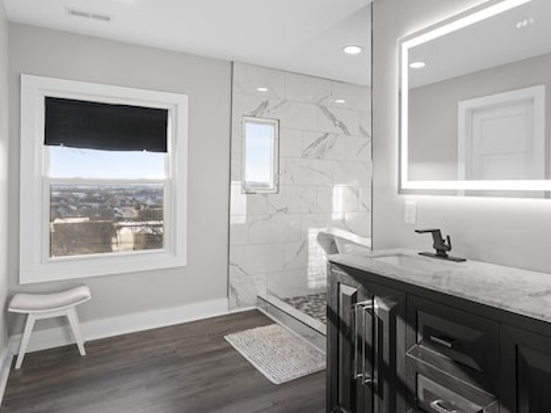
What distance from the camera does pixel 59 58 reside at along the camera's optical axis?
137 inches

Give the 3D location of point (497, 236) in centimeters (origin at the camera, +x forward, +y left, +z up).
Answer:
(192, -106, -14)

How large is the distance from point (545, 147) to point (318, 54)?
2.53 metres

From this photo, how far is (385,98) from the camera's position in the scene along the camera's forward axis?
2.56 m

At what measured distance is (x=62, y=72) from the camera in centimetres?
349

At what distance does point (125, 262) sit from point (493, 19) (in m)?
3.30

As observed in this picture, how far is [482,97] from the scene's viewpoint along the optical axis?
1974 mm

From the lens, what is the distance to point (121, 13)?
10.1 ft

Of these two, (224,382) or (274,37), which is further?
(274,37)

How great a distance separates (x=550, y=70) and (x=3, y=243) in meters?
3.43

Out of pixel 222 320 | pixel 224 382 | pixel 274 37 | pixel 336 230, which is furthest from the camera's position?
pixel 336 230

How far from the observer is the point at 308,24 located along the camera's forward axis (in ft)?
10.2

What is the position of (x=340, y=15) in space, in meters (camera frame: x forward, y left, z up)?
(2.89, -0.46, 1.35)

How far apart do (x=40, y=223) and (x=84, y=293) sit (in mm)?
666

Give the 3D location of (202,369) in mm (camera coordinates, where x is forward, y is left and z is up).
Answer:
(3063, 489, -1121)

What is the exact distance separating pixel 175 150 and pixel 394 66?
2.20 m

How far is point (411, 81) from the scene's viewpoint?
2339mm

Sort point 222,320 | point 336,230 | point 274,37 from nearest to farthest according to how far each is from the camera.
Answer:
point 274,37
point 222,320
point 336,230

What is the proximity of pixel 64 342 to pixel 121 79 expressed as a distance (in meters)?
2.18

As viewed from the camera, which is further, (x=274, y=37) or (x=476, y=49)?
(x=274, y=37)

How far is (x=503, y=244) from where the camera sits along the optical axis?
1.90 m

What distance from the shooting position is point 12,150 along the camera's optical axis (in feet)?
11.1
